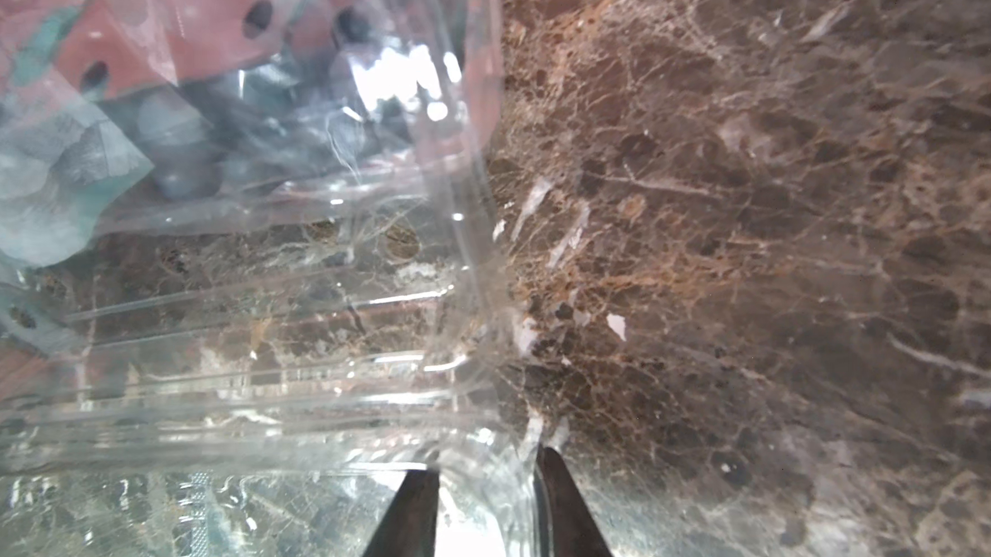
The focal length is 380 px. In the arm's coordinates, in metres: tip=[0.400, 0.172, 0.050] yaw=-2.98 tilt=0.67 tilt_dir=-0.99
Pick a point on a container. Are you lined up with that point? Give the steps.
Container: pixel (281, 334)
Going straight down, the gripper lands at: (516, 425)
Error right in the image ≈ -0.102 m
Error up in the image ≈ 0.027 m
Image right, in the arm's axes = (cos(yaw), sin(yaw)) = (cos(-2.98), sin(-2.98)) = (-0.987, -0.161)
Image up, in the arm's axes = (-sin(yaw), cos(yaw)) = (0.161, -0.987)
Move = error right × image right + error up × image up = -0.102 × (-0.987, -0.161) + 0.027 × (0.161, -0.987) = (0.105, -0.010) m
Target = tip + move = (0.400, 0.172) + (0.105, -0.010) = (0.505, 0.162) m
Distance to move = √(0.105² + (-0.010)²) = 0.105 m
Lined up (within 0.02 m)? 0.105 ≥ 0.02, so no
